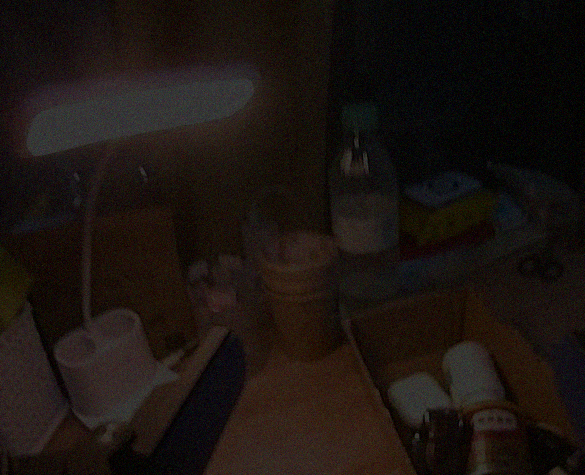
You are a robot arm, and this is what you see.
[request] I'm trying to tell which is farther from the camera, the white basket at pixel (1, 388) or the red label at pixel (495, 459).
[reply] the white basket
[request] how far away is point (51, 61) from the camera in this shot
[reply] around 407 mm
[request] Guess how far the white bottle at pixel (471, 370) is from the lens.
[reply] around 356 mm
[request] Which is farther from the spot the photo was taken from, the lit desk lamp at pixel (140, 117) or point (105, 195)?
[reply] point (105, 195)
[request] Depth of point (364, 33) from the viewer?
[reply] around 656 mm
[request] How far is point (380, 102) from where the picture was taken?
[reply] around 709 mm
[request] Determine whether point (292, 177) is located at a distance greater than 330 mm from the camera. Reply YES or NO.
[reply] YES
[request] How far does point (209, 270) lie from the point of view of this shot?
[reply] around 443 mm
